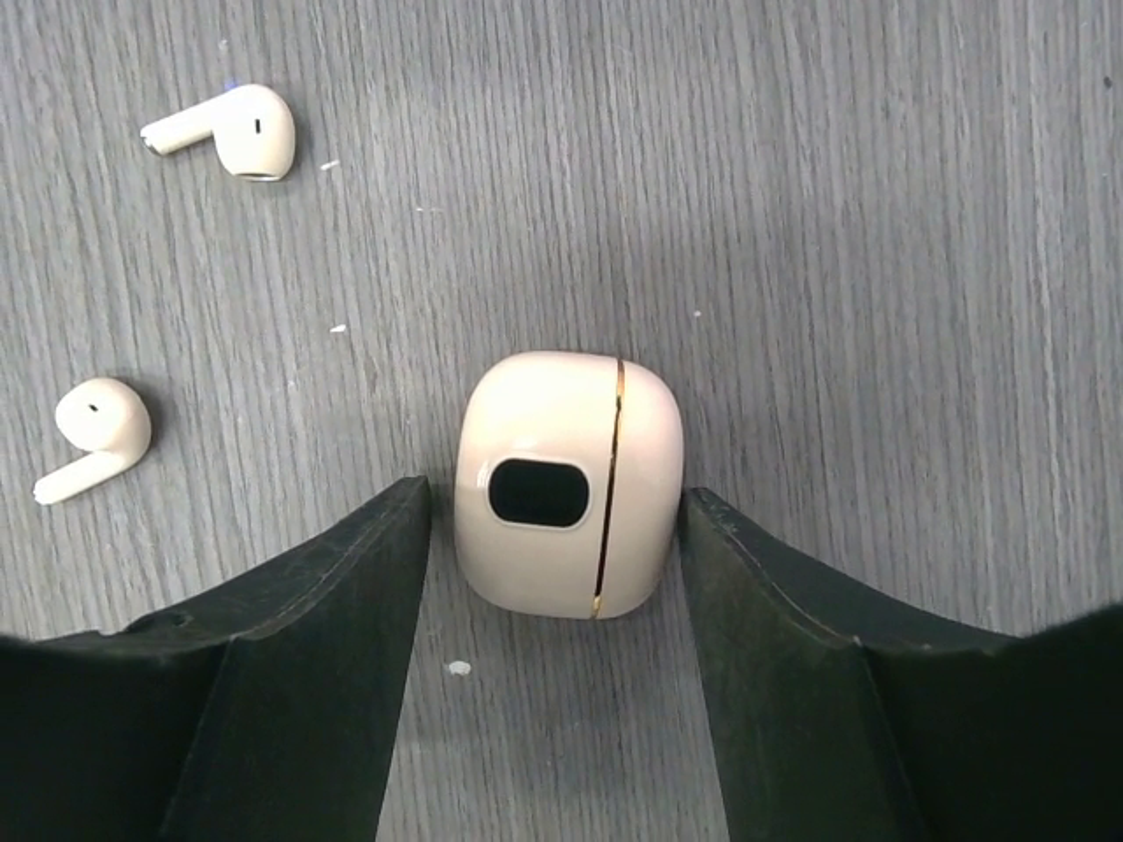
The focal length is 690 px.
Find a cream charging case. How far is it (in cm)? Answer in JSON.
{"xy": [571, 437], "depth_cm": 12.8}
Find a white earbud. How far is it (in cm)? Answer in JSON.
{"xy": [102, 420], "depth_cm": 13.6}
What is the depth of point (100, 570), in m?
0.150
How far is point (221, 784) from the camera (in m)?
0.064
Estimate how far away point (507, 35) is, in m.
0.144
